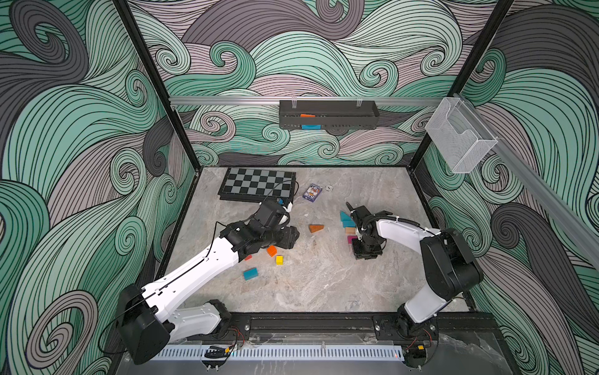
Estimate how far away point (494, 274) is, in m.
0.775
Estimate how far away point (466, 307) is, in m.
0.792
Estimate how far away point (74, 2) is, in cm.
58.3
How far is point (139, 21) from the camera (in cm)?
76.6
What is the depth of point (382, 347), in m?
0.718
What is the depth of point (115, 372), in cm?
68.1
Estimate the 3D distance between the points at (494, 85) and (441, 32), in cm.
25.4
